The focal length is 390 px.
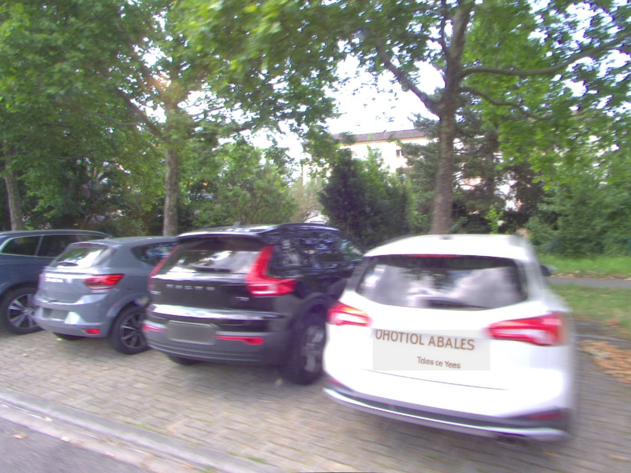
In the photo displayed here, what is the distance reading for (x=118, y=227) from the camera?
2777 cm

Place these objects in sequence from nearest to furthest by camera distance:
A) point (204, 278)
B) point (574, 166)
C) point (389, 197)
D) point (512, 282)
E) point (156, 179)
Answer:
point (512, 282) < point (204, 278) < point (574, 166) < point (389, 197) < point (156, 179)

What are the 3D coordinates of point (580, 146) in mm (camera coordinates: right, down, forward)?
(8665, -2836, 12265)

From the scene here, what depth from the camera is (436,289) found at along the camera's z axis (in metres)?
2.52

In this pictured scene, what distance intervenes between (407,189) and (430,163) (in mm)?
8445

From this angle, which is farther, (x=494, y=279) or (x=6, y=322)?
(x=6, y=322)

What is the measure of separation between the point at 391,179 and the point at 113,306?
15948 mm

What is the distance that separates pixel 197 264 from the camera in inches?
147

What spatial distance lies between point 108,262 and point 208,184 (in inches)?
1437

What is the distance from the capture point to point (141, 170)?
79.3 ft

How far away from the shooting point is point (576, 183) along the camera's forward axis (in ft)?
51.2

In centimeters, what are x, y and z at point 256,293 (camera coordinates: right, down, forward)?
(-52, 48, 347)

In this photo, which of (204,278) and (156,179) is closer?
(204,278)

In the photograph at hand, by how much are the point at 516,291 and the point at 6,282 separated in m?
7.26

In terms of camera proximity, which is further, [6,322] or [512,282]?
[6,322]

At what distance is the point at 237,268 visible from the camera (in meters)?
3.55

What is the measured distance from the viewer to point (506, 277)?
2459 mm

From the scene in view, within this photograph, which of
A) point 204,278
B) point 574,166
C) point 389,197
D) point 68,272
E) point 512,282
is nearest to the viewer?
point 512,282

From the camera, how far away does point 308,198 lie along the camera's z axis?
31.5 metres

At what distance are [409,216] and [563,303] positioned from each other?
13199 mm

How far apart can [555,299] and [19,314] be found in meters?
7.54

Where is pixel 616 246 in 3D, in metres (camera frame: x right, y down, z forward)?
(13.88, 0.42, 17.14)

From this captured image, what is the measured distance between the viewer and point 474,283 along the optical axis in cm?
243
